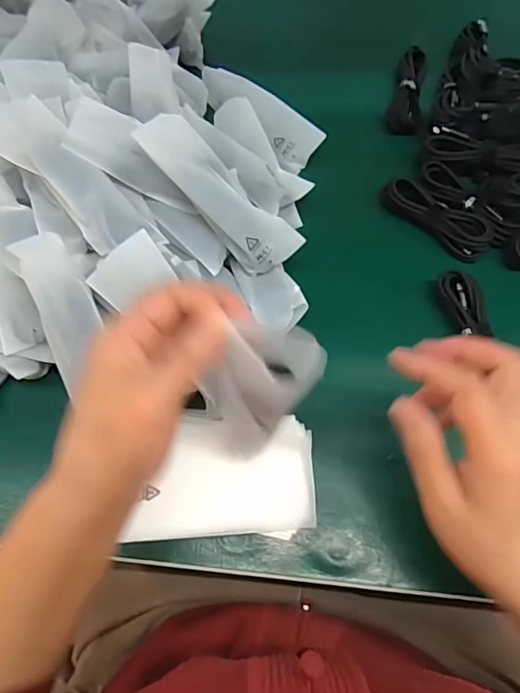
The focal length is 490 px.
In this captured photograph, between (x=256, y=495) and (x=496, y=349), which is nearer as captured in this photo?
(x=496, y=349)

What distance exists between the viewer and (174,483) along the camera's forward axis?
14.88 inches

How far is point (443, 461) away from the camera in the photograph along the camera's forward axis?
26.1 cm

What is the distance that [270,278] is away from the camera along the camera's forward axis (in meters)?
0.430

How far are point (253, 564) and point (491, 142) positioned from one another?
43.0cm

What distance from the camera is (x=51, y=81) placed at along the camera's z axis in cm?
43.7

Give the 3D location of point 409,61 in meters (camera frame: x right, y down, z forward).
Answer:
(0.162, -0.310, 0.531)

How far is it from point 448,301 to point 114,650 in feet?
1.354

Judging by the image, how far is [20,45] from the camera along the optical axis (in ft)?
1.457

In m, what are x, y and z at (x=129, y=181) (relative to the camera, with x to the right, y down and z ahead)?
(-0.107, -0.135, 0.400)

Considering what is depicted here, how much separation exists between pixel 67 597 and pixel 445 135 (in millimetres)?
485

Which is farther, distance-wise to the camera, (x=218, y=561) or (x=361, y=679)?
(x=218, y=561)

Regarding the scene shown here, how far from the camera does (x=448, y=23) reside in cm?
63.1

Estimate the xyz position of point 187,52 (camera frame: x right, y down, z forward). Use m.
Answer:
(-0.083, -0.334, 0.555)

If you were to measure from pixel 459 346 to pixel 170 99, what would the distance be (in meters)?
0.342

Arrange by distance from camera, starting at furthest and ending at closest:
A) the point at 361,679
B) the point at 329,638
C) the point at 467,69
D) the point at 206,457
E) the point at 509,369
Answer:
the point at 467,69 > the point at 206,457 > the point at 329,638 > the point at 509,369 > the point at 361,679

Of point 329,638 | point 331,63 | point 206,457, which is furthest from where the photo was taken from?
point 331,63

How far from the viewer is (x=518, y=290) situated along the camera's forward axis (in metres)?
0.447

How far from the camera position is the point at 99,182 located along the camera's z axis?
373 mm

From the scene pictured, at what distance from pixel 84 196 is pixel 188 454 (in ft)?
0.693

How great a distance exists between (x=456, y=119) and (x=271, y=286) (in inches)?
9.85

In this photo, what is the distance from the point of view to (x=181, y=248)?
418mm

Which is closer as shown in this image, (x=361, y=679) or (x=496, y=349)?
(x=361, y=679)
